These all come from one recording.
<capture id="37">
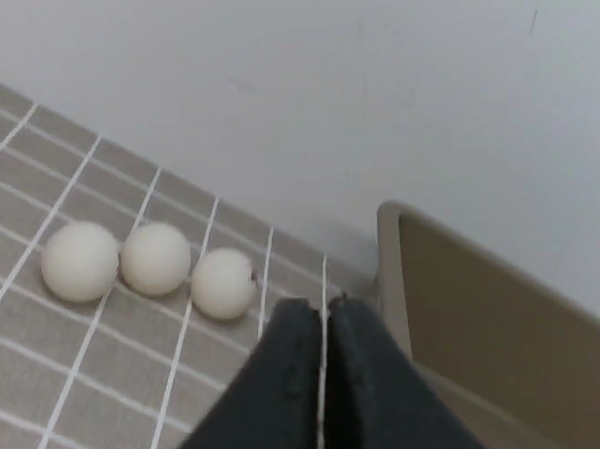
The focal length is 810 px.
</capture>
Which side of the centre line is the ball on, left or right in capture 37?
left
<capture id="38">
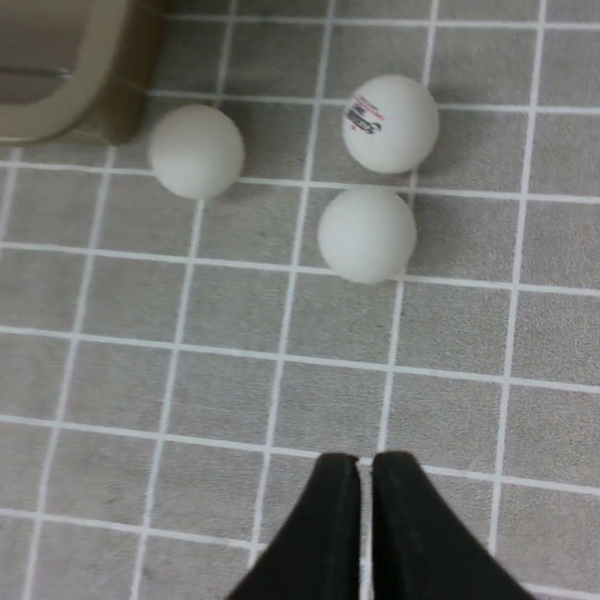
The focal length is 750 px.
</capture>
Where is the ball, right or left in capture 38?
left
